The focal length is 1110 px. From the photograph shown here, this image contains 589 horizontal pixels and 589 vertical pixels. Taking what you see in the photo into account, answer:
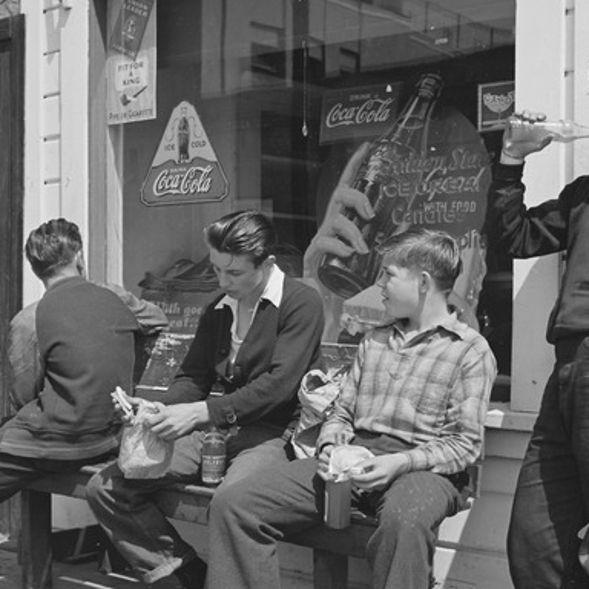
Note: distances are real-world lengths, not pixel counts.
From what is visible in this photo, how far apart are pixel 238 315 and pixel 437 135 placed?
1.17 meters

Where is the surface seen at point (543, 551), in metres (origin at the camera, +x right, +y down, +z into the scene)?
(0.81, 0.84, 3.57)

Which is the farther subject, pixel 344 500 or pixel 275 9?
pixel 275 9

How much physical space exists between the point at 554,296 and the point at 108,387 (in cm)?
192

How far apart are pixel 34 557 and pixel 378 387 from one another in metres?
2.16

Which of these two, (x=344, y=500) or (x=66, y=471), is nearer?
(x=344, y=500)

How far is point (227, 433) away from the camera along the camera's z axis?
442cm

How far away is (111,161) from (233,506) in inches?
111

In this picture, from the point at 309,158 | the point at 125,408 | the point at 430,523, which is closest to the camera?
the point at 430,523

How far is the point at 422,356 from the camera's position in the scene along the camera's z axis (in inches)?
151

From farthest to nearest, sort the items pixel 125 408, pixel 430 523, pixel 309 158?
pixel 309 158 > pixel 125 408 > pixel 430 523

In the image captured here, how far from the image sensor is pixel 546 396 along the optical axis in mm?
3645

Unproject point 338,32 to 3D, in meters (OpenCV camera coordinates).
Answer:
(0.20, -1.22, 5.21)

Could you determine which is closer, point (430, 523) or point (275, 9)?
point (430, 523)

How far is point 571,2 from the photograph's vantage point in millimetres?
4101

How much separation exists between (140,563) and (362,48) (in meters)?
2.48

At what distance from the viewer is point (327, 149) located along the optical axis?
5197 millimetres

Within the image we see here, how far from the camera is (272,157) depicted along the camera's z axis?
5479 millimetres

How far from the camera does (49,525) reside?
17.1 feet

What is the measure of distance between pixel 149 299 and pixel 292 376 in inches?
74.4

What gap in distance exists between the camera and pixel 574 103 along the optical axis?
13.3 feet

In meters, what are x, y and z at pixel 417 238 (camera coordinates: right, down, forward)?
(0.43, -0.20, 3.88)

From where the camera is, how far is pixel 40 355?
478 cm
